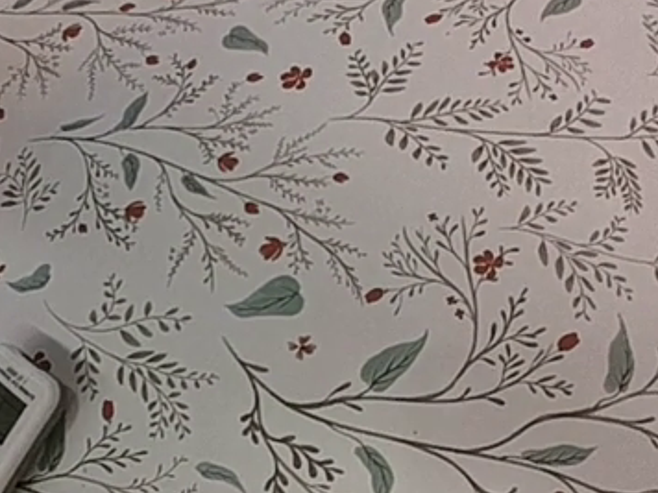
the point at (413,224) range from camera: 28.1cm
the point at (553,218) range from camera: 27.2cm
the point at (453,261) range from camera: 27.0cm
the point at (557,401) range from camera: 23.8cm
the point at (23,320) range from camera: 29.3cm
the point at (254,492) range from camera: 24.1cm
